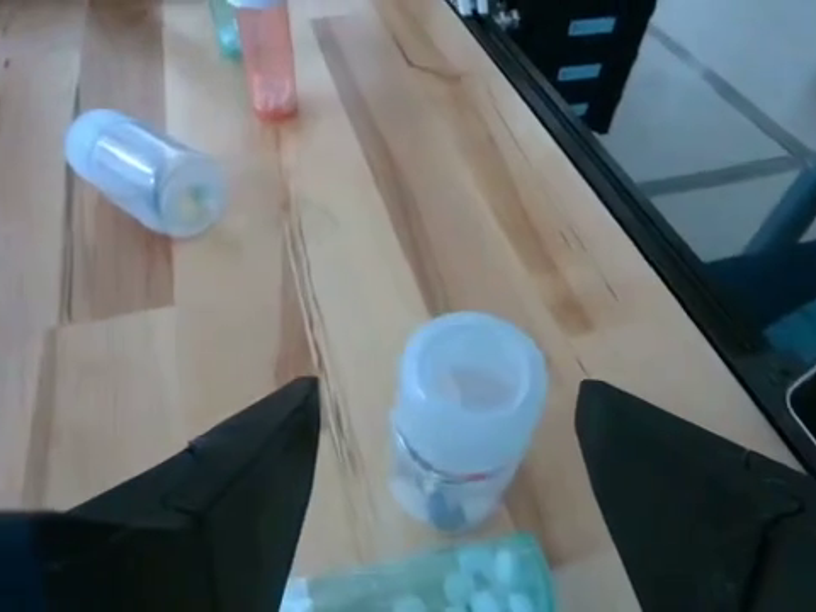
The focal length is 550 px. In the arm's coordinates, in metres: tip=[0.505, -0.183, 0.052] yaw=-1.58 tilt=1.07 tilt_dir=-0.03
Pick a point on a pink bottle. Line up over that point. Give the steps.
Pink bottle: pixel (264, 31)
Where the gripper would land: (459, 412)
Error right in the image ≈ -0.072 m
Error up in the image ≈ 0.188 m
Image right, in the arm's axes = (cos(yaw), sin(yaw)) = (cos(-1.58), sin(-1.58)) = (-0.009, -1.000)
Image up, in the arm's axes = (-sin(yaw), cos(yaw)) = (1.000, -0.009)
Move = error right × image right + error up × image up = -0.072 × (-0.009, -1.000) + 0.188 × (1.000, -0.009) = (0.189, 0.070) m
Target = tip + move = (0.505, -0.183) + (0.189, 0.070) = (0.694, -0.113) m
Distance to move = √(0.189² + 0.070²) = 0.202 m
Lined up before the move (within 0.02 m)? 0.202 ≥ 0.02, so no
